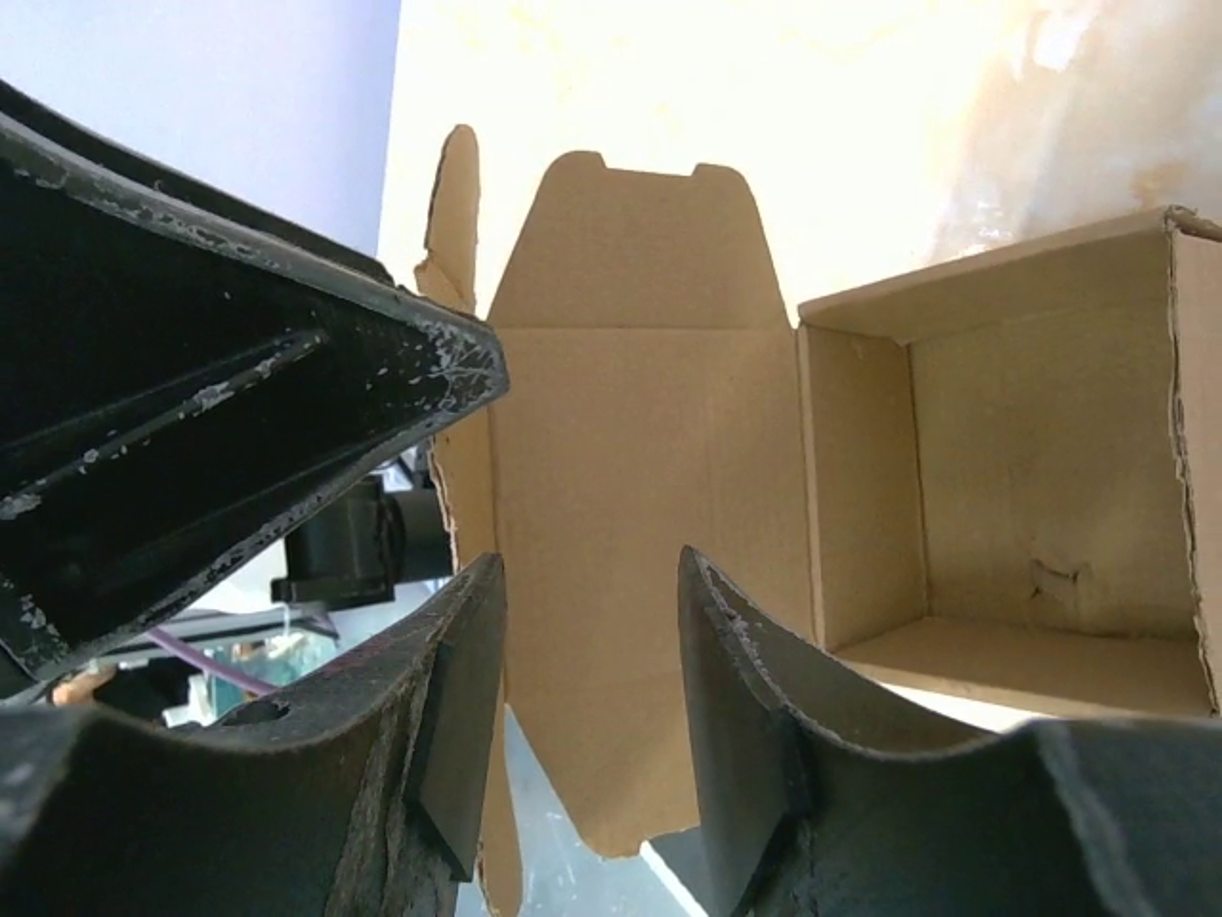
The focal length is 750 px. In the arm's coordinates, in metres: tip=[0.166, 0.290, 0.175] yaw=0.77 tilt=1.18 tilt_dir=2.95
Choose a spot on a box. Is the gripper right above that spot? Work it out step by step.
Box: at (957, 476)
Where the gripper would land: (592, 566)
Error right in the picture ≈ -0.012 m, after correcting for the viewing angle (in raw pixels, the point is right of the landing spot)
Error up in the picture ≈ 0.015 m
Picture right, in the arm's axes = (cos(yaw), sin(yaw)) = (cos(0.77), sin(0.77)) = (0.718, 0.696)
Picture up, in the arm's axes = (-sin(yaw), cos(yaw)) = (-0.696, 0.718)
Move = error right * picture right + error up * picture up = -0.012 * (0.718, 0.696) + 0.015 * (-0.696, 0.718) = (-0.019, 0.002) m
Target = tip + move = (0.166, 0.290) + (-0.019, 0.002) = (0.147, 0.292) m
Length of the move = sqrt((-0.019)^2 + 0.002^2) = 0.019 m
Lined up (within 0.02 m)? 0.019 < 0.02, so yes
